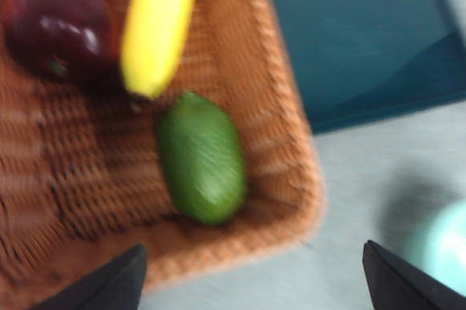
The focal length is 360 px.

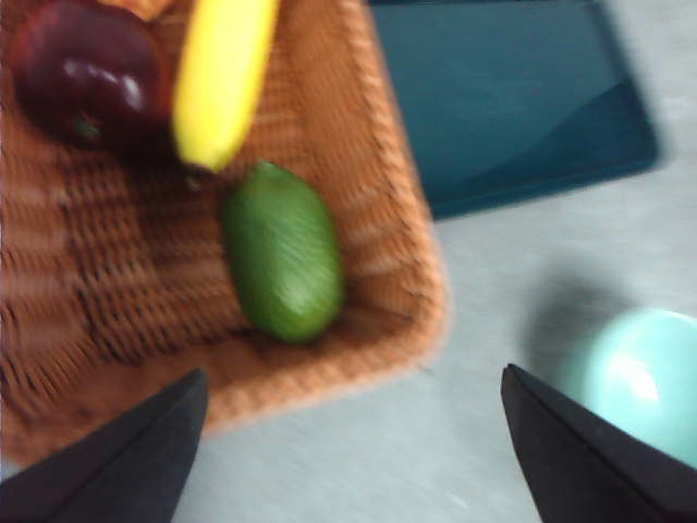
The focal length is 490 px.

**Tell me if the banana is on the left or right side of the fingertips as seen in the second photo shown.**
left

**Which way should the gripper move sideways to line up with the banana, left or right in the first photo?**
left

